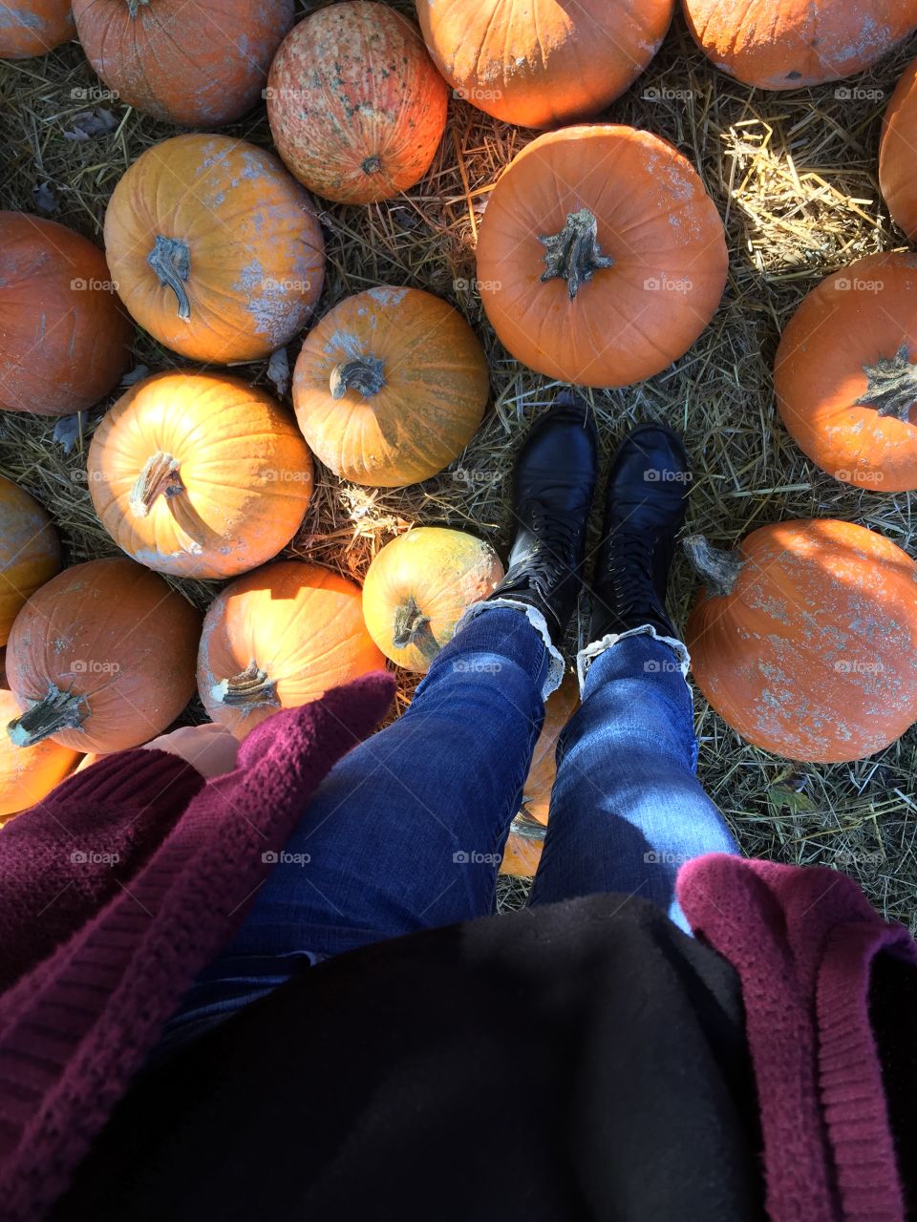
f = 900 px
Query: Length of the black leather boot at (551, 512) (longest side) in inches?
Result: About 11.4 in
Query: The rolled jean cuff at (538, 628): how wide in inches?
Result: About 4.8 in
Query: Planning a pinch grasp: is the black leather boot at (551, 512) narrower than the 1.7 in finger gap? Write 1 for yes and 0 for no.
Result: 0
